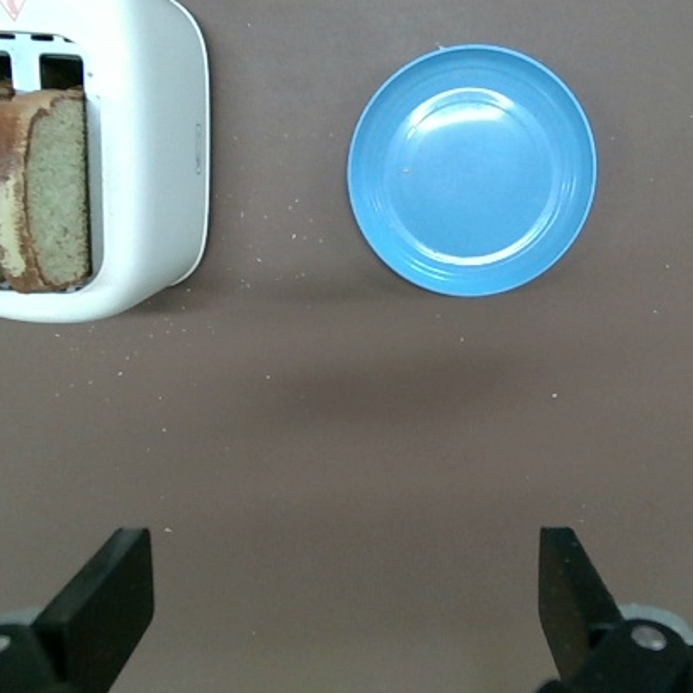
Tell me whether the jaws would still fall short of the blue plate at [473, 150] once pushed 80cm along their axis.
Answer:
no
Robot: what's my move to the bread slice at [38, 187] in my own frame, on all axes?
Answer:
The fingertips need to go 16.8cm to the left, 10.0cm up and 17.6cm forward.
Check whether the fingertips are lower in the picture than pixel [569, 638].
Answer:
No.
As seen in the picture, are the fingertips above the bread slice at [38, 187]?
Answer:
No.
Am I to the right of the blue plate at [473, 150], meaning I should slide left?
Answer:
no
